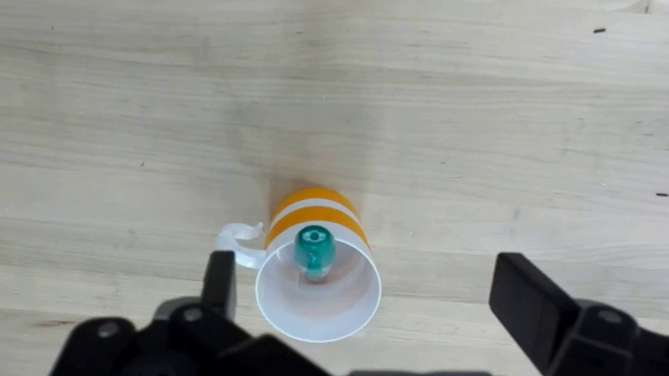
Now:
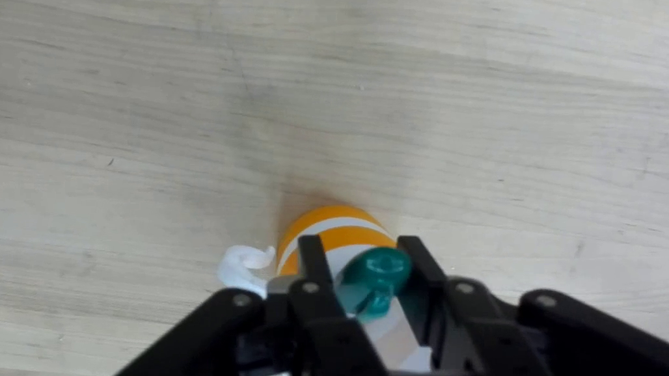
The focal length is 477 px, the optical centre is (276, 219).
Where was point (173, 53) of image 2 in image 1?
[180, 82]
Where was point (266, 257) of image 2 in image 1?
[255, 231]
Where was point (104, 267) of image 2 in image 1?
[144, 240]
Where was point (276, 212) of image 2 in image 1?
[267, 195]
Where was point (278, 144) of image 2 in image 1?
[264, 144]
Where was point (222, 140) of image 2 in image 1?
[222, 144]
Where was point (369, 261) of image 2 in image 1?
[304, 234]
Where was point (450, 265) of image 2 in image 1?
[409, 230]
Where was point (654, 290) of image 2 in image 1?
[585, 246]
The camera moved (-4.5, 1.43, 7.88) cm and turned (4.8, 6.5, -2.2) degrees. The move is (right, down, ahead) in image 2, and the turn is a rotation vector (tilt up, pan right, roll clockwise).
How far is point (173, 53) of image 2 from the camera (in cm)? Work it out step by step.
Match in image 1: (180, 82)
Lens distortion: small
Corrected for the turn = (180, 82) rotated by (-4.8, -6.5, 2.2) degrees = (129, 116)
Disparity in y = 116 - 53 = 63 px
Pixels from centre = 116 - 219 = -103 px
Depth = (focal length × move down - pixels from centre × move ahead) / disparity = (477 × 1.43 - (-103) × 7.88) / 63 = (682.11 - (-811.64)) / 63 = 1493.75 / 63 = 23.7 cm
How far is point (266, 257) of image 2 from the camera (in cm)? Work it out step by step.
Match in image 1: (255, 231)
Lens distortion: small
Corrected for the turn = (255, 231) rotated by (-4.8, -6.5, 2.2) degrees = (199, 270)
Disparity in x = 199 - 266 = -67 px
Pixels from centre = 199 - 276 = -77 px
Depth = (focal length × move right - pixels from centre × move ahead) / disparity = (477 × (-4.5) - (-77) × 7.88) / (-67) = (-2146.5 - (-606.76)) / (-67) = -1539.74 / (-67) = 23.0 cm
